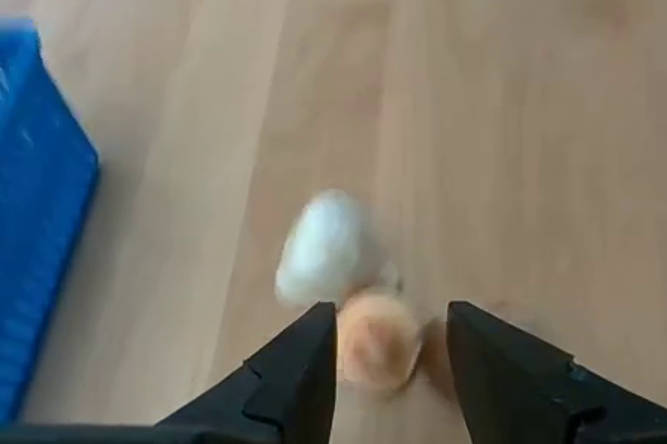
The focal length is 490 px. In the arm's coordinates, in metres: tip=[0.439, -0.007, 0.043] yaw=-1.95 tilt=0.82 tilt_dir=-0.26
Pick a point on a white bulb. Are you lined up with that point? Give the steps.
White bulb: pixel (325, 247)
Spot straight below the gripper: (398, 368)
Offset right in the image ≈ -0.019 m
Offset up in the image ≈ 0.030 m
Image right, in the arm's axes = (cos(yaw), sin(yaw)) = (cos(-1.95), sin(-1.95)) = (-0.370, -0.929)
Image up, in the arm's axes = (-sin(yaw), cos(yaw)) = (0.929, -0.370)
Move = offset right × image right + offset up × image up = -0.019 × (-0.370, -0.929) + 0.030 × (0.929, -0.370) = (0.035, 0.007) m
Goal = tip + move = (0.439, -0.007) + (0.035, 0.007) = (0.474, 0.000) m
Length of the move = √(0.035² + 0.007²) = 0.036 m
Lined up (within 0.02 m)? 0.036 ≥ 0.02, so no
